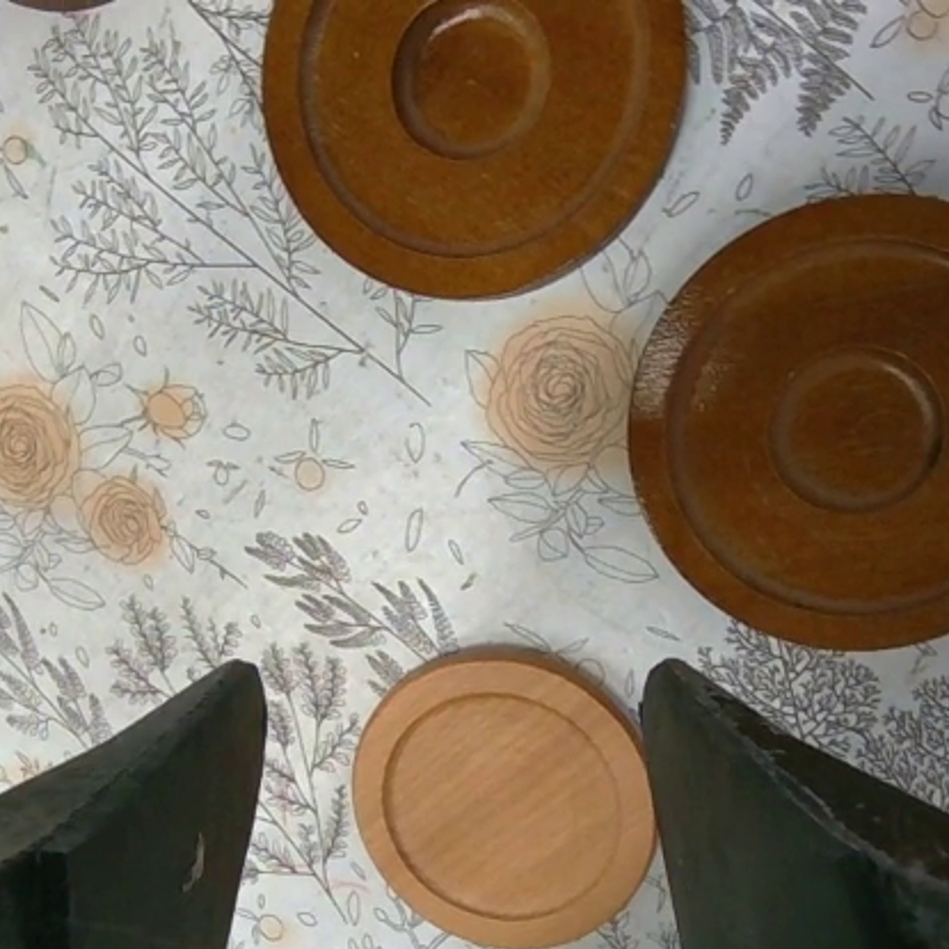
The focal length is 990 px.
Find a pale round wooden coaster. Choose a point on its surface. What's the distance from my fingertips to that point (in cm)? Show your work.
Where the fingertips would meet: pixel (452, 681), depth ≈ 14.9 cm
Pale round wooden coaster: pixel (499, 764), depth ≈ 28.3 cm
Forward = object depth − fingertip depth = 28.3 − 14.9 = 13.4 cm
Right of the fingertips ≈ 1.3 cm
Down from the fingertips ≈ 4.0 cm
Straight-line distance = √(forward² + right² + down²) = √(13.4² + 1.3² + 4.0²) = 14.0 cm
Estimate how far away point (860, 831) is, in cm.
8.1
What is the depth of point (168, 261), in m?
0.287
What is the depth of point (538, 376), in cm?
26.6
